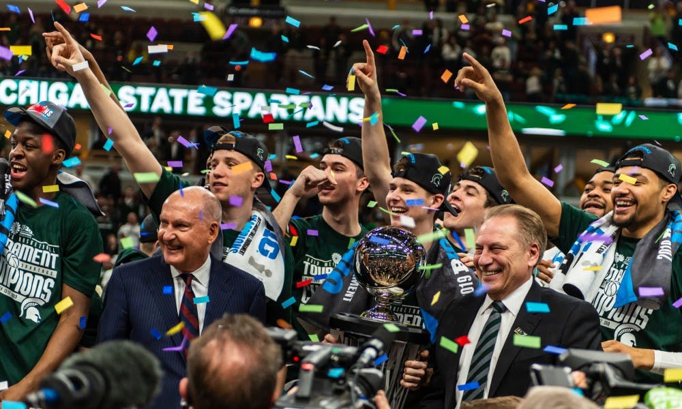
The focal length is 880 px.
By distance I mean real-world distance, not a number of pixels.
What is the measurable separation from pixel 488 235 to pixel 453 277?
0.40 meters

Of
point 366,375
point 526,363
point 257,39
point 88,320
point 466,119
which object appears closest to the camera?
point 366,375

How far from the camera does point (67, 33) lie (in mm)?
3326

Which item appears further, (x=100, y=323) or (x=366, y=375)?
(x=100, y=323)

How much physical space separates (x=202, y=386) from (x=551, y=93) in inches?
505

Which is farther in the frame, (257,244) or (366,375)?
(257,244)

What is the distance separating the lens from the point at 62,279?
11.1 ft

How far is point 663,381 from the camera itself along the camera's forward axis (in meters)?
3.37

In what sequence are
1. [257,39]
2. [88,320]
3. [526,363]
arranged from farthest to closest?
[257,39], [88,320], [526,363]

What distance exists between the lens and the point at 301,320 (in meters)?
3.62

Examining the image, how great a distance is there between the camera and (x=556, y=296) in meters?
3.02

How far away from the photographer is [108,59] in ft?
45.9

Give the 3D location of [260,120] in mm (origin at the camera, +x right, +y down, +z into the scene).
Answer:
(-1311, -1366, 14258)

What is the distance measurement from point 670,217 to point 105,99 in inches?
92.0

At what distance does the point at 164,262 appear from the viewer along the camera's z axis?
128 inches

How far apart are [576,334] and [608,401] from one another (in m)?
0.81

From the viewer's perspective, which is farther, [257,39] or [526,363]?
[257,39]

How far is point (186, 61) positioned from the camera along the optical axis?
13938 millimetres

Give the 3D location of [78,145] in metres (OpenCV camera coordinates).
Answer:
(-1.29, -0.29, 4.33)

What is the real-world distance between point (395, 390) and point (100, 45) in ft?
40.5

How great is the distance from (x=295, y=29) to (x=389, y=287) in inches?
509

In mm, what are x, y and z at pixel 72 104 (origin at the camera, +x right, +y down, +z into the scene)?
(-4115, -1532, 13477)

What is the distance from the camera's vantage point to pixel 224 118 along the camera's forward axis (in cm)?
1426
